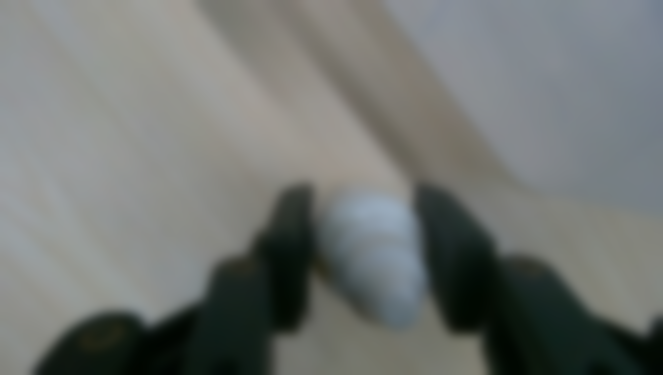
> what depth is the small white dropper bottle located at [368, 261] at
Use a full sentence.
The small white dropper bottle located at [368, 261] lies at roughly 0.073 m from the camera.
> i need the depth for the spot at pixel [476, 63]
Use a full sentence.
The spot at pixel [476, 63] appears at a camera distance of 0.134 m.
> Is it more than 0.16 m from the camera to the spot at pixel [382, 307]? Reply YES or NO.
NO
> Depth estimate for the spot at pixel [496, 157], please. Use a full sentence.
From the look of it, the spot at pixel [496, 157] is 0.138 m from the camera.
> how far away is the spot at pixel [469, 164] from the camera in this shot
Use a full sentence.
The distance from the camera to the spot at pixel [469, 164] is 0.138 m.
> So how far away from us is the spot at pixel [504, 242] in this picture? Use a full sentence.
The spot at pixel [504, 242] has a depth from the camera of 0.142 m.
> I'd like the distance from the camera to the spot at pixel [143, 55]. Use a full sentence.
From the lens, the spot at pixel [143, 55] is about 0.126 m away.
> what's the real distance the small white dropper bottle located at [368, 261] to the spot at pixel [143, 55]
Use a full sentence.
The small white dropper bottle located at [368, 261] and the spot at pixel [143, 55] are 0.115 m apart.
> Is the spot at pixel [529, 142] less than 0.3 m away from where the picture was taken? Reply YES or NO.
YES
